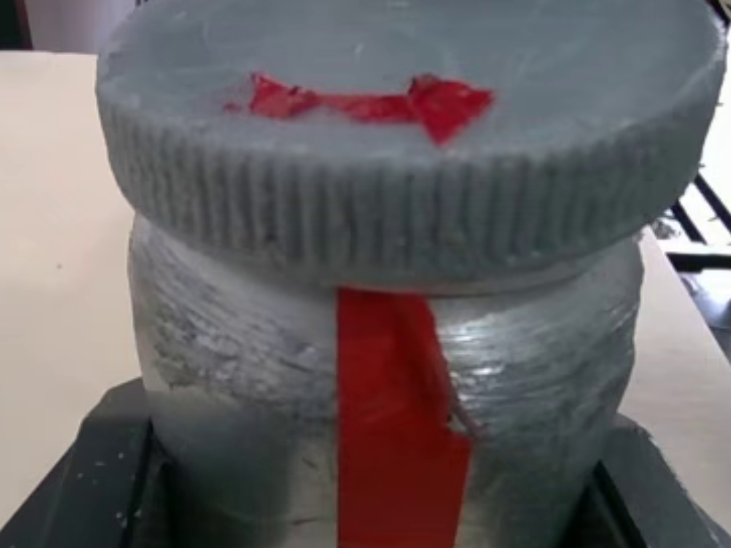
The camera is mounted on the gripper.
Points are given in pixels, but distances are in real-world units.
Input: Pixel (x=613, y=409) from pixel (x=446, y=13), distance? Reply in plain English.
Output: I'd say 36 millimetres.
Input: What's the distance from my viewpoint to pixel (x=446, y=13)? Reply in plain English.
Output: It's 70 millimetres away.
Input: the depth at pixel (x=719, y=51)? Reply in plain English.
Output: It's about 64 millimetres away.
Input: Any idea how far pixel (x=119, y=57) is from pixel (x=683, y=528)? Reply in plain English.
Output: 59 millimetres or so.
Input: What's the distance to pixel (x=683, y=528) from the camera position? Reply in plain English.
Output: Roughly 66 millimetres from the viewpoint.
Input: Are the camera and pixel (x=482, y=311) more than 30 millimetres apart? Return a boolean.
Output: True
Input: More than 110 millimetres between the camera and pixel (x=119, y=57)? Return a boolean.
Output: False
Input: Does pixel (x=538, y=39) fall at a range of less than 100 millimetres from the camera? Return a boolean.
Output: True
